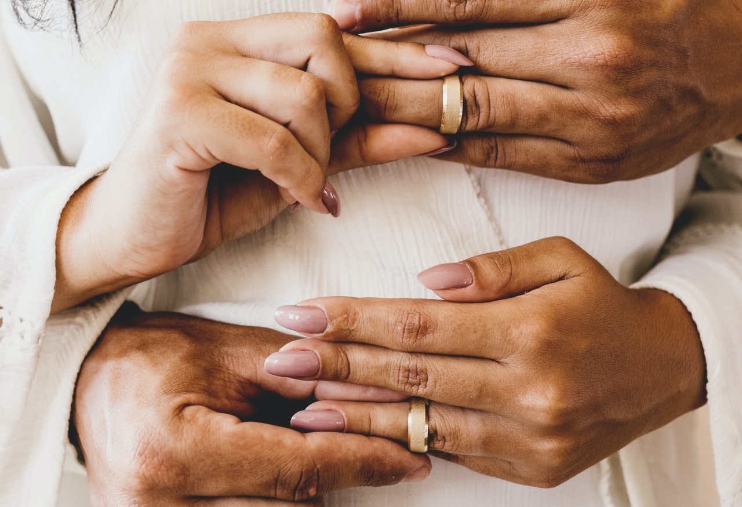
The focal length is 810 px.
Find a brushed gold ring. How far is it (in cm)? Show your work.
Position in the image: (452, 105)
Edge pixels: (450, 133), (454, 74)
Span in pixels = √((454 − 450)² + (133 − 74)²) = 59 px
Real span ≈ 2.2 cm
Distance = focal length × real span / span in pixels = 810 × 2.2 / 59 = 30.2 cm
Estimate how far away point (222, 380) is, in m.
0.32
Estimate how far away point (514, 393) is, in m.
0.30
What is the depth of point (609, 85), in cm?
30.7
